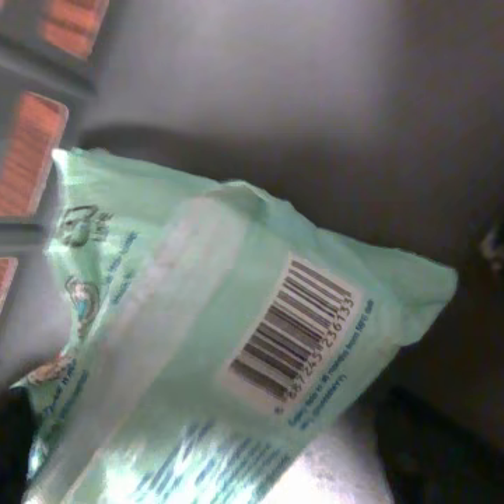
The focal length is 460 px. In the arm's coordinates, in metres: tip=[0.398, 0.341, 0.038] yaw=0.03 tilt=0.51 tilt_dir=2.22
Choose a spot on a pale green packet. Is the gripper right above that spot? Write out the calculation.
Pale green packet: at (181, 410)
Where the gripper would land: (198, 413)
Gap right in the picture ≈ -0.001 m
Gap up in the picture ≈ 0.003 m
Picture right, in the arm's axes = (cos(yaw), sin(yaw)) = (cos(0.03), sin(0.03)) = (1.000, 0.030)
Picture up, in the arm's axes = (-sin(yaw), cos(yaw)) = (-0.030, 1.000)
Move = gap right * picture right + gap up * picture up = -0.001 * (1.000, 0.030) + 0.003 * (-0.030, 1.000) = (-0.001, 0.003) m
New position = tip + move = (0.398, 0.341) + (-0.001, 0.003) = (0.397, 0.344) m
Length of the move = sqrt((-0.001)^2 + 0.003^2) = 0.003 m
Lined up (within 0.02 m)? 0.003 < 0.02, so yes
